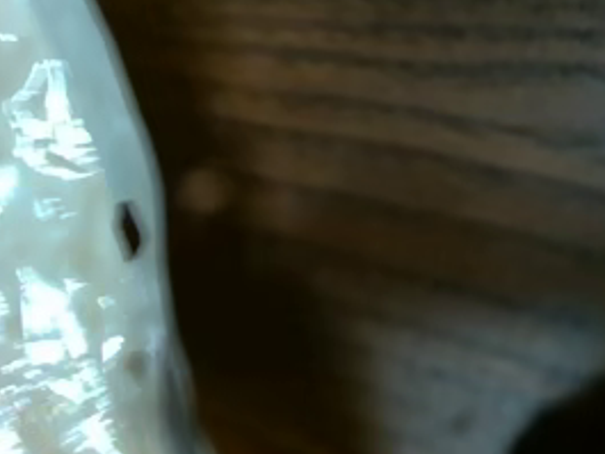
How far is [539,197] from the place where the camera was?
0.08 m

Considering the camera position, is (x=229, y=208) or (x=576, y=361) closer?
(x=576, y=361)

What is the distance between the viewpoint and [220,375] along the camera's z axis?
0.393 ft

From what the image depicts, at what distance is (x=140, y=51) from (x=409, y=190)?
46mm

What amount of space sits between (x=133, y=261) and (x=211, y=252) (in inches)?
0.63

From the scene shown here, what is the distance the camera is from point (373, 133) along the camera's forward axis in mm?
93

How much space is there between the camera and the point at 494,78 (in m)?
0.08

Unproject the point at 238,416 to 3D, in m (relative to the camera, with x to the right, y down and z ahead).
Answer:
(-0.010, 0.031, 0.121)

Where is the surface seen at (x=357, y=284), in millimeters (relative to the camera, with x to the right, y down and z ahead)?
(7, 8, 101)

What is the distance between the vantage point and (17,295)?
4.24 inches

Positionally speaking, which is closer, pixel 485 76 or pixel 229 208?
pixel 485 76

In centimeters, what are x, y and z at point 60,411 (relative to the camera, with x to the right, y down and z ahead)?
(-3.8, 2.9, 11.4)

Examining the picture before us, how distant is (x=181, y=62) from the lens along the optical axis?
0.348ft

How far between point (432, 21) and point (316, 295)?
4.1 cm

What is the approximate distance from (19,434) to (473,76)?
0.09 meters

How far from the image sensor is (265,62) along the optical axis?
98mm

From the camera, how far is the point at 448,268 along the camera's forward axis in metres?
0.09

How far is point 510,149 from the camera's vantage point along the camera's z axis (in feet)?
0.28

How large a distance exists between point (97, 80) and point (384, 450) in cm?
6.4

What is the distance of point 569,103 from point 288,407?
62 millimetres
